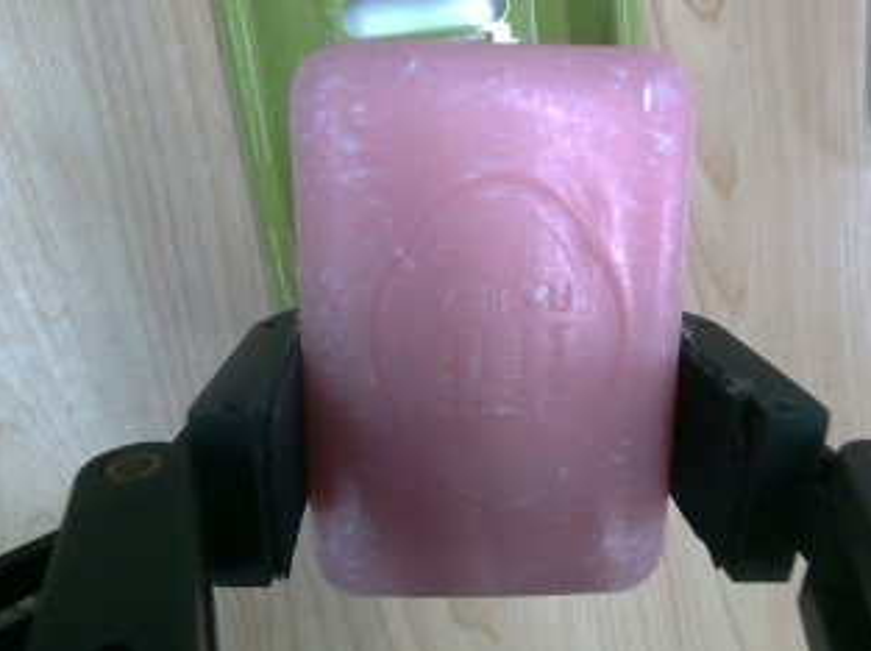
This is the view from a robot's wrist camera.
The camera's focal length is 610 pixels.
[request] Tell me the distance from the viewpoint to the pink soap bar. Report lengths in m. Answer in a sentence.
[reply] I'd say 0.064 metres.
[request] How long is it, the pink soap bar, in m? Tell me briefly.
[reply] Maybe 0.065 metres.
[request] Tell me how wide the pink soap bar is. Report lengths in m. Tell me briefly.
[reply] Around 0.044 metres across.
